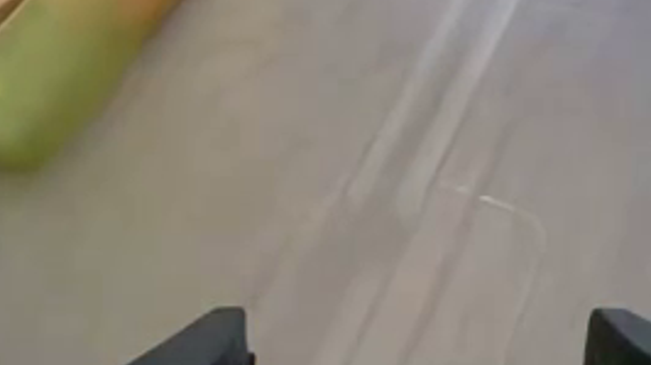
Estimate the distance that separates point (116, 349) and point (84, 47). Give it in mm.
116 mm

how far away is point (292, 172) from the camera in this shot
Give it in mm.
298 mm

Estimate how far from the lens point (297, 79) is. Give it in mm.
325 mm

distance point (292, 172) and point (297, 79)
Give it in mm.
47 mm

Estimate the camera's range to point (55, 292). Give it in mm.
275 mm

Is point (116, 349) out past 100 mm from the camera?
yep

